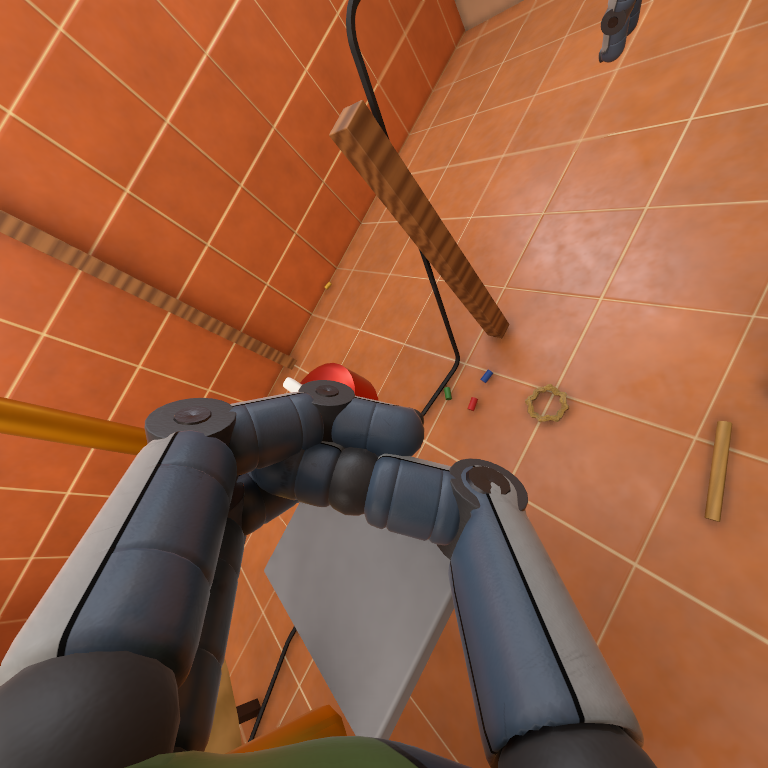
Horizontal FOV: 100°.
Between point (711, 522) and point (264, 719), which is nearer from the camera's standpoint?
point (711, 522)

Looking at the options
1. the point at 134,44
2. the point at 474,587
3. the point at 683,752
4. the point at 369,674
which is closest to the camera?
the point at 474,587

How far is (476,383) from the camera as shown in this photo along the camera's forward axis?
1.056m

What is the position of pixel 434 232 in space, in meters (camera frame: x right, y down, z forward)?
(0.111, -0.334, 0.710)

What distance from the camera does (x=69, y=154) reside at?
3.499 feet

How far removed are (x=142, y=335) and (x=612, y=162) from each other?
1.848 meters

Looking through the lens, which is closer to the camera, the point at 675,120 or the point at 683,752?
the point at 683,752

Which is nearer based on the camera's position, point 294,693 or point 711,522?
point 711,522

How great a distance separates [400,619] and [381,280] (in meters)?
1.545

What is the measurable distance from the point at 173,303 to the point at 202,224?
1.192ft

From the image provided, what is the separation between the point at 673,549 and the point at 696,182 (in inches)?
37.10

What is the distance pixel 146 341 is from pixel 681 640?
73.28 inches

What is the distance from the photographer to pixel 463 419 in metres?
1.039

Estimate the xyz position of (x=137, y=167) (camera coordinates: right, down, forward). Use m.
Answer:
(-0.904, -0.794, 1.181)

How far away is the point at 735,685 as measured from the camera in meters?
0.555

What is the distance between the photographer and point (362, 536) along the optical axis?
15.5cm

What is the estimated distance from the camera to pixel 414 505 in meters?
0.078

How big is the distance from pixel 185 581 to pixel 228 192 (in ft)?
5.637

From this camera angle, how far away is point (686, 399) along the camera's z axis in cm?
72.6

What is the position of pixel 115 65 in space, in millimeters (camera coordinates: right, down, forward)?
(-893, -1060, 1072)

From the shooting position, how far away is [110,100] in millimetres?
1088

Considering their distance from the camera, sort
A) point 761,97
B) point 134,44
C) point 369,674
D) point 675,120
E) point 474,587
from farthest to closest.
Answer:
point 134,44 → point 675,120 → point 761,97 → point 369,674 → point 474,587

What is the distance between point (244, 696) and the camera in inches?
46.32
